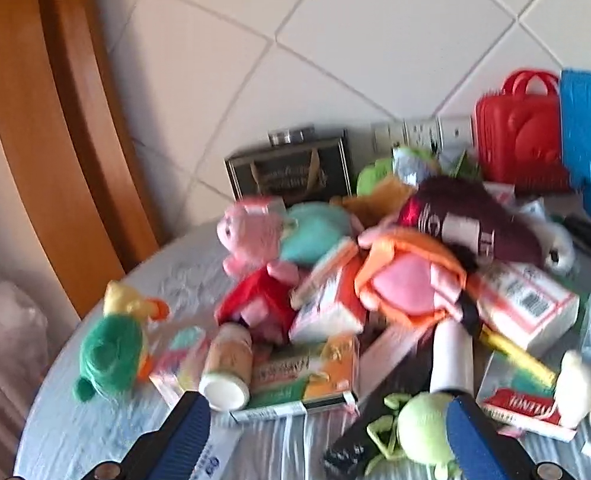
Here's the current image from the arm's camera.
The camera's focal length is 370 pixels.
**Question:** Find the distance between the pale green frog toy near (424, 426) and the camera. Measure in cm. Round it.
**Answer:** 25 centimetres

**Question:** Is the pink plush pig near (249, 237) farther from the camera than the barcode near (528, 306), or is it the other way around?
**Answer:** the pink plush pig

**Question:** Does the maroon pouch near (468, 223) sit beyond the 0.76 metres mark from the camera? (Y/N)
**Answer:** N

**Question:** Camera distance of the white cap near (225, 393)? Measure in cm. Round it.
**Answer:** 34 centimetres

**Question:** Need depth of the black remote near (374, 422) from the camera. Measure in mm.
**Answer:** 286 millimetres

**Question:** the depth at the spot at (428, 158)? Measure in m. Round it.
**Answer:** 0.71 metres

